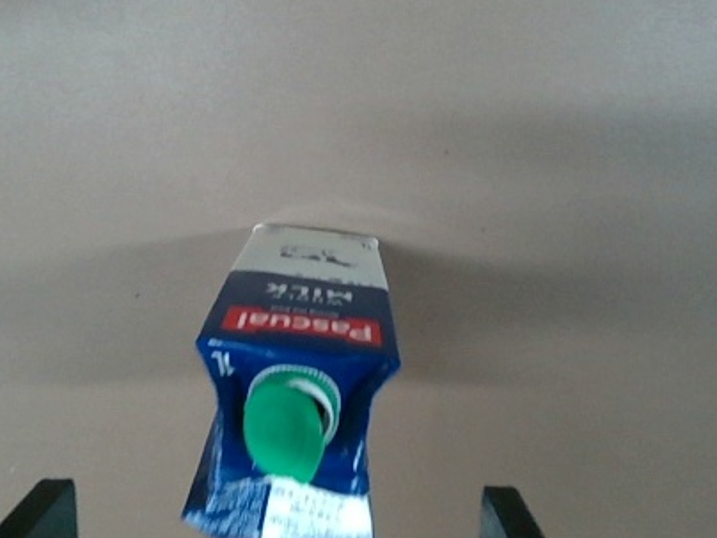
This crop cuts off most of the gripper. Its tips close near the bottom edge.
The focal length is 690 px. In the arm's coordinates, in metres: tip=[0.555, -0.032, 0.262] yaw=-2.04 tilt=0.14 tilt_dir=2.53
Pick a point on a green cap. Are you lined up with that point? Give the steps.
Green cap: pixel (288, 432)
Where the gripper would land: (294, 419)
Offset right in the image ≈ -0.002 m
Offset up in the image ≈ -0.004 m
Image right, in the arm's axes = (cos(yaw), sin(yaw)) = (cos(-2.04), sin(-2.04)) = (-0.452, -0.892)
Image up, in the arm's axes = (-sin(yaw), cos(yaw)) = (0.892, -0.452)
Move = offset right × image right + offset up × image up = -0.002 × (-0.452, -0.892) + (-0.004) × (0.892, -0.452) = (-0.003, 0.004) m
Goal = tip + move = (0.555, -0.032) + (-0.003, 0.004) = (0.552, -0.028) m
Distance to move = √((-0.003)² + 0.004²) = 0.005 m
Lined up (within 0.02 m)? 0.005 < 0.02, so yes
